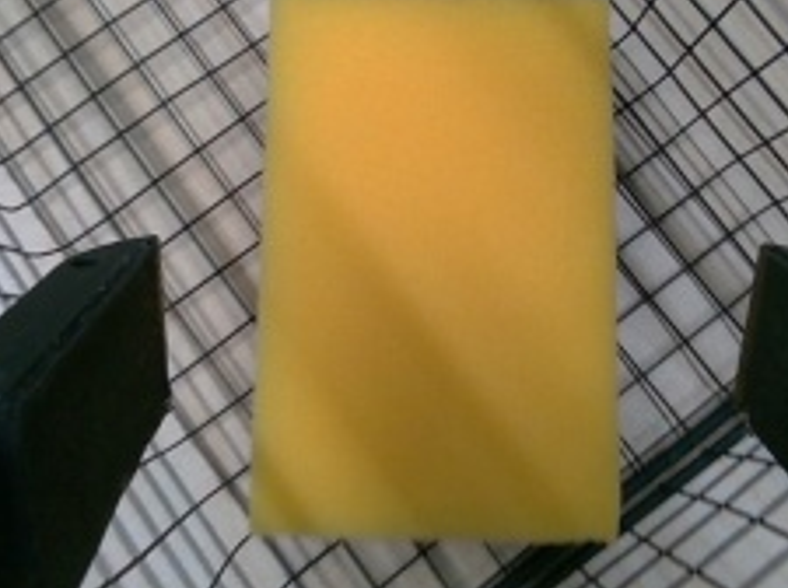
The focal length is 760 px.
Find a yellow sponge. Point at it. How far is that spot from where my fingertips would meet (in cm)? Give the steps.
Where the fingertips would meet: at (437, 267), depth: about 11.2 cm
Yellow sponge: at (436, 253), depth: about 14.7 cm
Ahead = object depth - fingertip depth = 14.7 - 11.2 = 3.5 cm
Right of the fingertips: about 0.3 cm
Down from the fingertips: about -0.1 cm
Total distance = sqrt(ahead^2 + right^2 + down^2) = sqrt(3.5^2 + 0.3^2 + (-0.1)^2) = 3.5 cm
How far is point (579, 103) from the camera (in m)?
0.15
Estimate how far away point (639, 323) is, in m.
0.18
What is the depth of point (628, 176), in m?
0.19
